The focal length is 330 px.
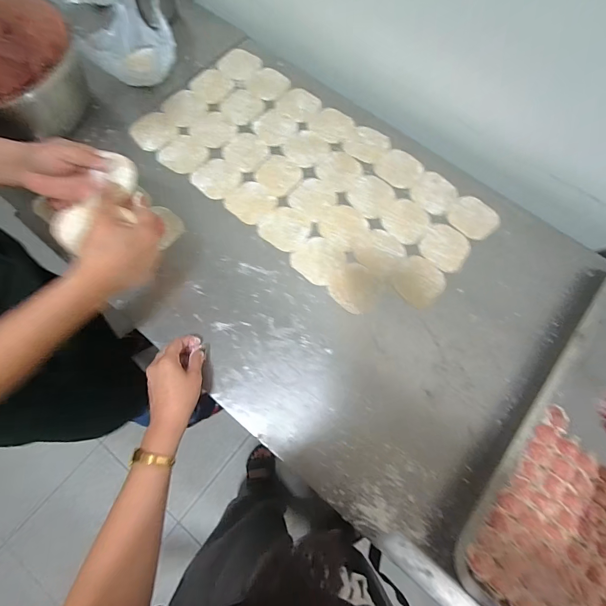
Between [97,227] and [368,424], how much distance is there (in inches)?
17.03

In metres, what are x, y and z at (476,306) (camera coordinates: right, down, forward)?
(0.284, 0.005, 0.543)

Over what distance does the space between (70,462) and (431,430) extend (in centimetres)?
191.3

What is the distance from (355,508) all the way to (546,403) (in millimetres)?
308

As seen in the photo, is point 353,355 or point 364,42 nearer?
point 353,355

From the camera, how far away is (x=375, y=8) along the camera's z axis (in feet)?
2.15

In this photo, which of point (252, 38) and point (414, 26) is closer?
point (414, 26)

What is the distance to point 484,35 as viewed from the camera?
59.3 cm

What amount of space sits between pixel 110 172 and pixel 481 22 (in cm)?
67.0

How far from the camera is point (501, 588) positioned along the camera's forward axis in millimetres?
403

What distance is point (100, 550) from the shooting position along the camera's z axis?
306 mm

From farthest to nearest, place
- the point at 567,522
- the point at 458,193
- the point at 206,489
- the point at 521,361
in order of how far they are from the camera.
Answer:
the point at 206,489 > the point at 458,193 > the point at 521,361 > the point at 567,522

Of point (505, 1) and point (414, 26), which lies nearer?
point (505, 1)

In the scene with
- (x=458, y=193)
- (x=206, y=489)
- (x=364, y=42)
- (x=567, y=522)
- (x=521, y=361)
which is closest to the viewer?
(x=567, y=522)

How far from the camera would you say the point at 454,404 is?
0.50m

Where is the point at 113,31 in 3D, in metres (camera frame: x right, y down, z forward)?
(-0.377, -0.539, 0.658)

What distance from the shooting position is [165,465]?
14.56 inches

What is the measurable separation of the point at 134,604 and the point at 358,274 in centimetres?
47.9

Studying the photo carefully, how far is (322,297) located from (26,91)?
1.949 feet

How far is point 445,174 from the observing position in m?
0.63

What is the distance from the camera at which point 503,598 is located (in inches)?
15.75

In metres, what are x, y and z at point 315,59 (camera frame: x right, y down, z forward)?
(0.028, -0.549, 0.748)

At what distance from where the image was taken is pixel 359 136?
0.66 m
